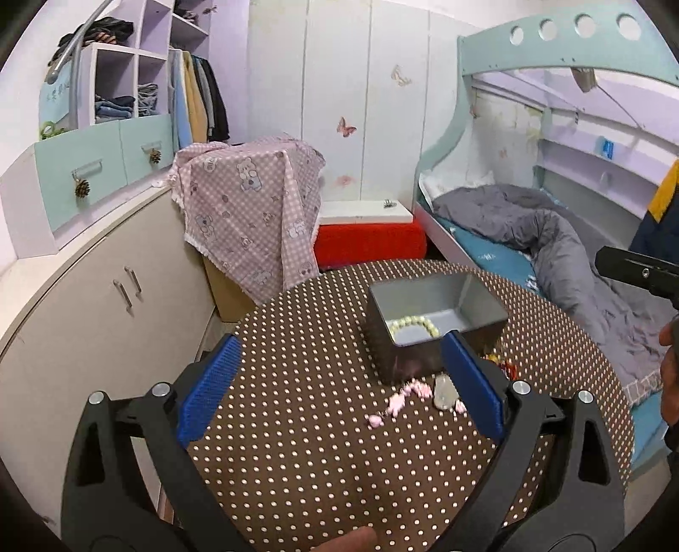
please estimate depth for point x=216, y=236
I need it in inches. 39.1 inches
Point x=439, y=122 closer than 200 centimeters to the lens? Yes
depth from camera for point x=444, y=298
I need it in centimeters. 32.5 centimeters
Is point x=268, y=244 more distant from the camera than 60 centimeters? Yes
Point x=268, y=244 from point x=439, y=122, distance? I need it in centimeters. 136.1 centimeters
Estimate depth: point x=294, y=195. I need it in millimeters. 919 millimeters
